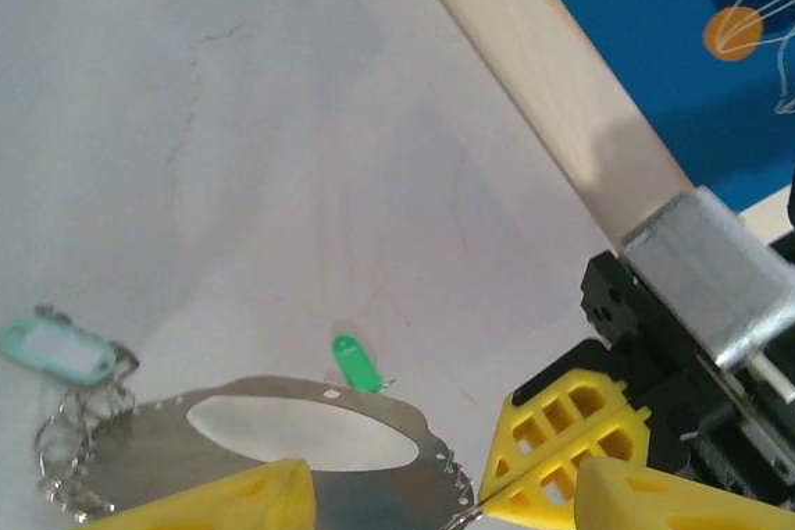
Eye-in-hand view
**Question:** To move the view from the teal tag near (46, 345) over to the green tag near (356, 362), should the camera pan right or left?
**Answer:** Right

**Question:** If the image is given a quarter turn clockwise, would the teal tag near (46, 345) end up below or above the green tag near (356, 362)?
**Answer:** Above

